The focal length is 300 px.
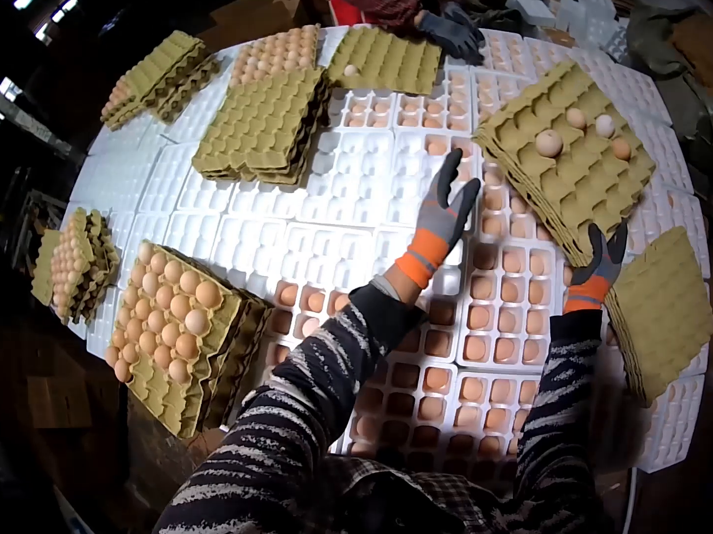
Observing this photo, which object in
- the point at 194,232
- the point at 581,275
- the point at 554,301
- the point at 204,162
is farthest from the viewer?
the point at 194,232

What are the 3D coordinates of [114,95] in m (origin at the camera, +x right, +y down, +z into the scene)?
(-1.078, -0.737, 0.846)

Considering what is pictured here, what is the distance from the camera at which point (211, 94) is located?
0.819 meters

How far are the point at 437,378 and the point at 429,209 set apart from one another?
0.336 metres

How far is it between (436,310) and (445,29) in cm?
67.0

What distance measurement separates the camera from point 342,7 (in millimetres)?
727

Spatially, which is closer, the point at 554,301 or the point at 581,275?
the point at 581,275

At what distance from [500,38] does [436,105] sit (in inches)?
15.64

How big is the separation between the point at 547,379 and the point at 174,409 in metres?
0.614

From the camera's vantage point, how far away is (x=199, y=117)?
2.637ft

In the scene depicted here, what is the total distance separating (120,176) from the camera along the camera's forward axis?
0.833 metres

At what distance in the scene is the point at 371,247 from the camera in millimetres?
640

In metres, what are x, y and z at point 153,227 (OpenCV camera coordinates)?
(-0.594, -0.108, 0.735)

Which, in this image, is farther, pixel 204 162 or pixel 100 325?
pixel 100 325

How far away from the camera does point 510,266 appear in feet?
1.804

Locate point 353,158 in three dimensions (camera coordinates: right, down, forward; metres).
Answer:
(-0.008, -0.263, 0.703)

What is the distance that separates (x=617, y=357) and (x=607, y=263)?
26.7 cm

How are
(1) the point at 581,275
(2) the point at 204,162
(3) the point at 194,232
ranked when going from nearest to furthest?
1. (1) the point at 581,275
2. (2) the point at 204,162
3. (3) the point at 194,232

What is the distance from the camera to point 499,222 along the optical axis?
0.566m

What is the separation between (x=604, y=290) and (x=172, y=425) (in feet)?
2.462

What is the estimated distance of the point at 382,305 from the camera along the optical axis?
13.94 inches

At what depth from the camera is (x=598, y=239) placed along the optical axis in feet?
1.173
